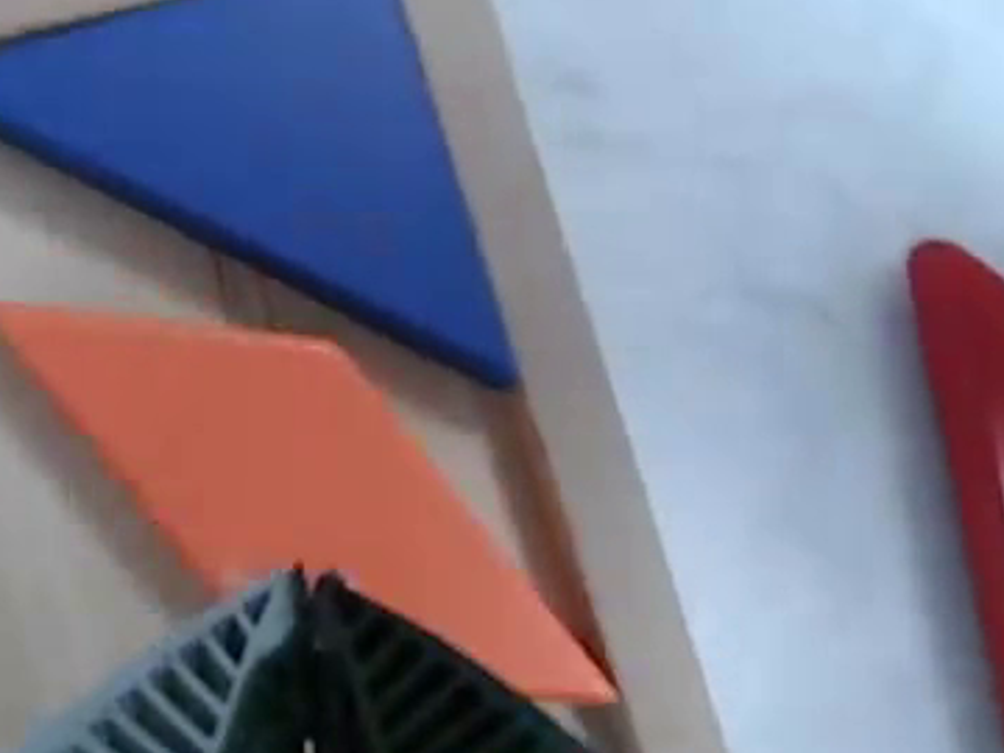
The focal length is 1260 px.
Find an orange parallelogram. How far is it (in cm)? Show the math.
Location: (285, 458)
Endpoints: (206, 584), (403, 419)
Span in the image = √((403 - 206)² + (584 - 419)²) = 257 px
Physical span ≈ 2.6 cm
Depth = focal length · physical span / span in the image = 1260 · 2.6 / 257 = 12.7 cm
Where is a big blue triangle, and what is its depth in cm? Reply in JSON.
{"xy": [257, 126], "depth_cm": 12.6}
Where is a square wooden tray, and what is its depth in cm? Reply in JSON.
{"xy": [592, 475], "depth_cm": 13.1}
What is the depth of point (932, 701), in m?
0.146
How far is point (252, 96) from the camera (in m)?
0.126
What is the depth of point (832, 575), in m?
0.144
